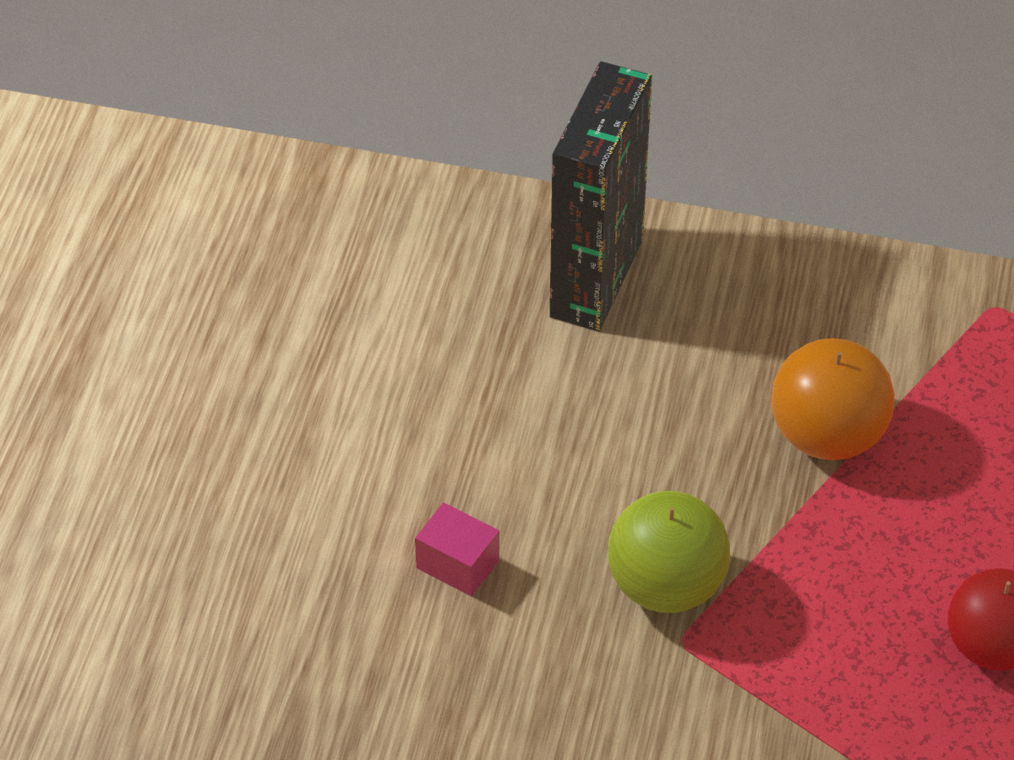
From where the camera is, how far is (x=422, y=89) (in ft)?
10.849

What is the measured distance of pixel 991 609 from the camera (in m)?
1.685

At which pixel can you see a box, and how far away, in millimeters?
(599, 195), 1792 millimeters

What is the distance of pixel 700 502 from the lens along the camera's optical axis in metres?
1.728

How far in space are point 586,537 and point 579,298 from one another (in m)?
0.181

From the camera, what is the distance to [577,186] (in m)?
1.793

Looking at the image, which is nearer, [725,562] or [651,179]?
[725,562]

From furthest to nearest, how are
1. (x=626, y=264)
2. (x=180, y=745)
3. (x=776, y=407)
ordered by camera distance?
(x=626, y=264) > (x=776, y=407) > (x=180, y=745)

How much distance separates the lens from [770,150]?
127.69 inches

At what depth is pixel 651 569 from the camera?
5.584ft

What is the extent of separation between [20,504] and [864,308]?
58.9cm

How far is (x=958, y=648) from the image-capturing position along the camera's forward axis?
5.608ft

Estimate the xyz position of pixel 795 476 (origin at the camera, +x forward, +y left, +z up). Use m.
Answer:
(1.820, -0.190, -0.064)

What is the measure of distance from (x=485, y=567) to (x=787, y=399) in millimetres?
224

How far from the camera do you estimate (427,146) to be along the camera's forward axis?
10.656 ft

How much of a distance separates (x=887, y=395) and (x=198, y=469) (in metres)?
0.454

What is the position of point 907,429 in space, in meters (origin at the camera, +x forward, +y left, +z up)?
(1.843, -0.267, -0.033)

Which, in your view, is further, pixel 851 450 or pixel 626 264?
pixel 626 264
